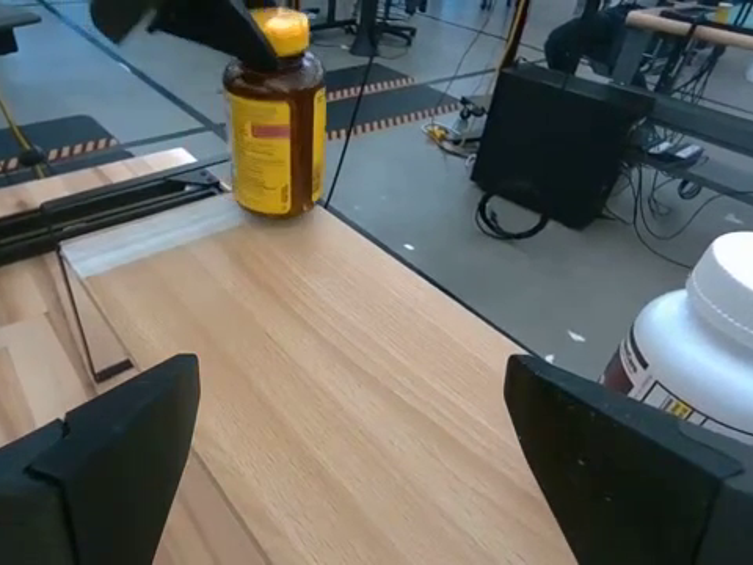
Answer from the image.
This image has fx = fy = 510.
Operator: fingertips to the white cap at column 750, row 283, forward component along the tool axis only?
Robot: Something like 5.3 cm.
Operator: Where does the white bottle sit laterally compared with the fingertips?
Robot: Roughly 12.8 cm to the right.
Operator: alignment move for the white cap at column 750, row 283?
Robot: That's 12.7 cm to the right and 0.1 cm up.
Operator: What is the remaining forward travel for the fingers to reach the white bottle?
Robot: 5.7 cm ahead.
